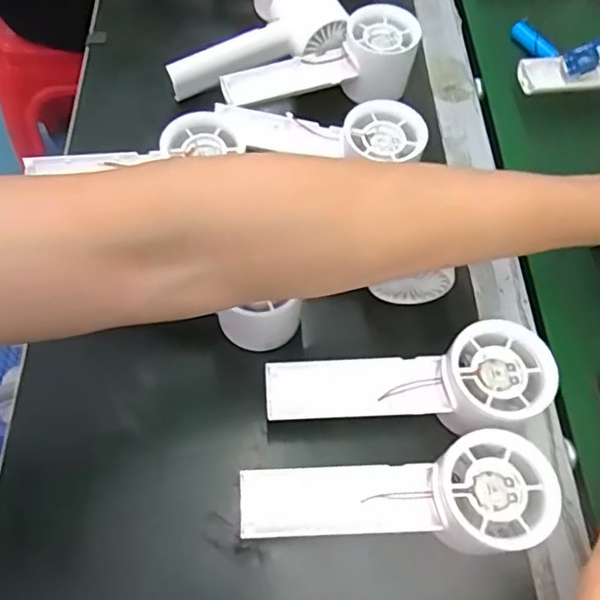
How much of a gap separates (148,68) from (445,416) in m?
0.414

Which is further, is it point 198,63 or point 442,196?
point 198,63

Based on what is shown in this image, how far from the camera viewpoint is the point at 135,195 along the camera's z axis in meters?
0.218

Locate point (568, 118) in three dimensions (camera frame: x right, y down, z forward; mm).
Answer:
(242, -163, 515)

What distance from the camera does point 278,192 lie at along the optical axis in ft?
0.752

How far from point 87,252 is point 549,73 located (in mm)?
427

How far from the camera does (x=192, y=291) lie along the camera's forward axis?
0.783 feet

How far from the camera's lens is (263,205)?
0.230 metres

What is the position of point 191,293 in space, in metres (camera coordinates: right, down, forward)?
(-0.047, -0.003, 0.239)

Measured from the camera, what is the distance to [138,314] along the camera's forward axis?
234 mm

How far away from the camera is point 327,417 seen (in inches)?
12.58

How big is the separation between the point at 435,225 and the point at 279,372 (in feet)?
0.420

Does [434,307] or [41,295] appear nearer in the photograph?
[41,295]

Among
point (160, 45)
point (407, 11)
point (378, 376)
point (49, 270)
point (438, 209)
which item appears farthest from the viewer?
point (160, 45)

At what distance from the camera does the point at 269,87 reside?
1.520 feet

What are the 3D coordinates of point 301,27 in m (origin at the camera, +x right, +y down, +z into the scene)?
(0.001, -0.220, 0.453)

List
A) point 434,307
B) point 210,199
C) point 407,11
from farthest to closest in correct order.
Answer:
point 407,11 → point 434,307 → point 210,199

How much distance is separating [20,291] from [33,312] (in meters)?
0.012

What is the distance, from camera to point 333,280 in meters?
0.270

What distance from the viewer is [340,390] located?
32.5cm

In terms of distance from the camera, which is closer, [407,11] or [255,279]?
[255,279]

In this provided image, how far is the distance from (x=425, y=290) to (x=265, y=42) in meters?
0.246

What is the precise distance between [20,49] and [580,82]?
84.3 cm
